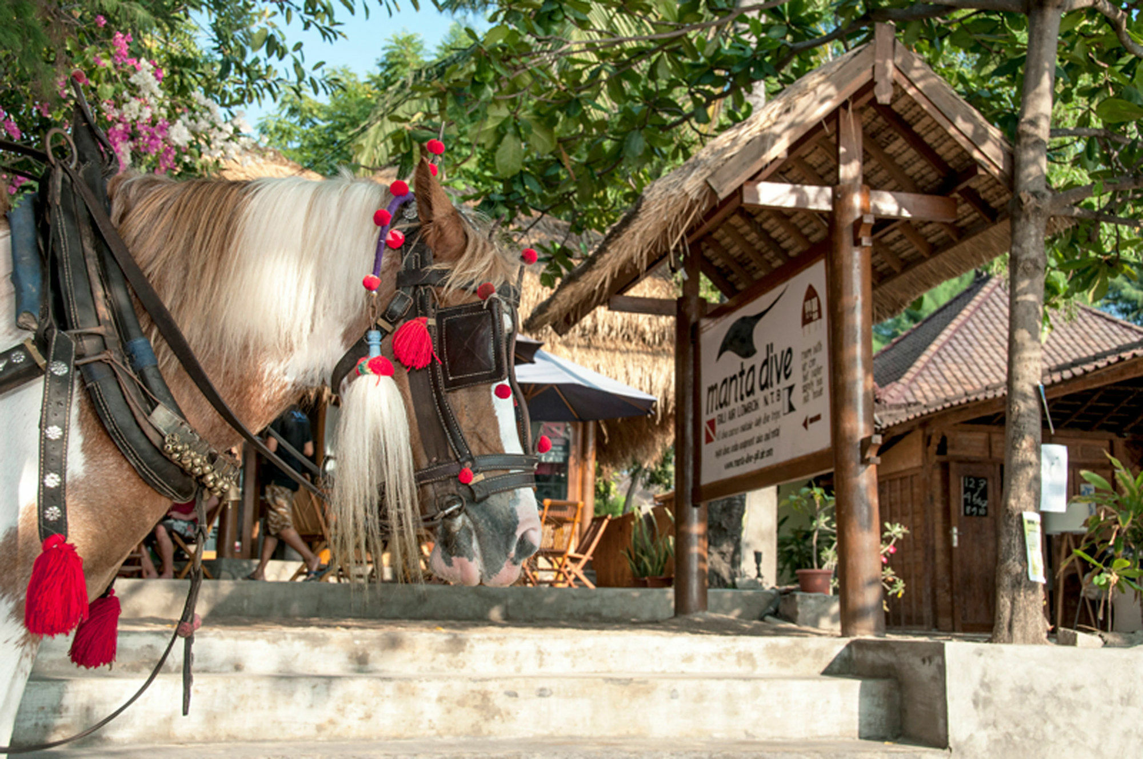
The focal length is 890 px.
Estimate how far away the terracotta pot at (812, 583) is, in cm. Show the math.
Edge pixels: (796, 573), (833, 573)
Physical size ≈ 27.1 cm
Size in the image = 833 − 796 = 37 px
Depth = focal length × physical size / size in the image = 890 × 27.1 / 37 = 651.9 cm
